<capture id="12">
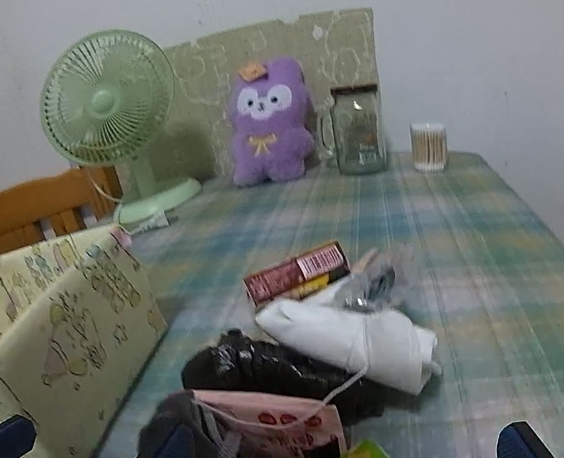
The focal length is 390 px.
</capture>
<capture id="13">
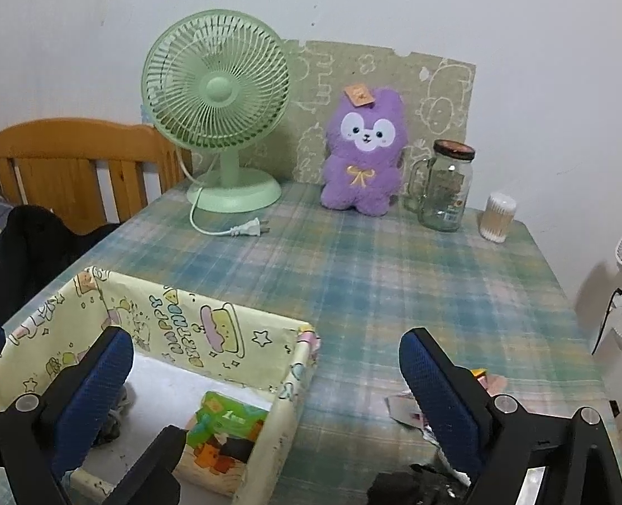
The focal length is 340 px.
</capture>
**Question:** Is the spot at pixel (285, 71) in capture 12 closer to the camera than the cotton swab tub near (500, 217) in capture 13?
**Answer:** no

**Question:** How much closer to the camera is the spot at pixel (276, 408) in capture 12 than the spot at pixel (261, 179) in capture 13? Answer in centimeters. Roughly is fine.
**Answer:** 47 centimeters

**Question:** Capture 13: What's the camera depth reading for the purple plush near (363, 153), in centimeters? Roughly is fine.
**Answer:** approx. 54 centimeters

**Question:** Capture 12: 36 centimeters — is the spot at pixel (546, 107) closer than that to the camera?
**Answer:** no

